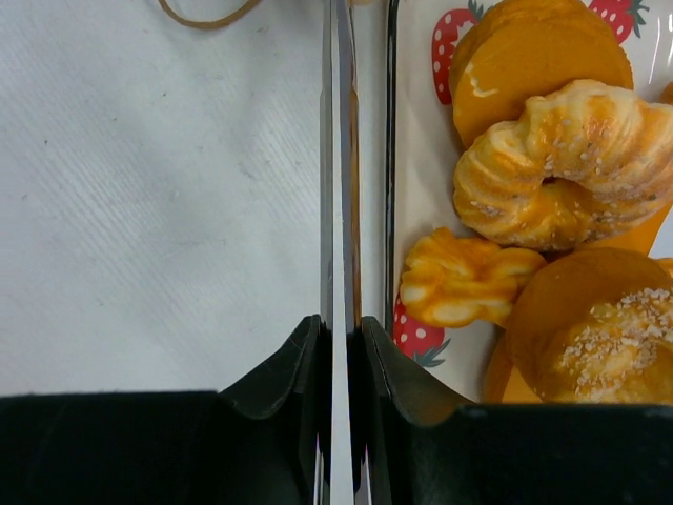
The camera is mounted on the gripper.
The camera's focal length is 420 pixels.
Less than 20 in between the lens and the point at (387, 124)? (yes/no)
Yes.
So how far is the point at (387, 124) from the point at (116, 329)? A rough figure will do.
8 in.
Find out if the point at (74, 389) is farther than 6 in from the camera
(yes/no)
Yes.
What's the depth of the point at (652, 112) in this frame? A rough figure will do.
8 in.
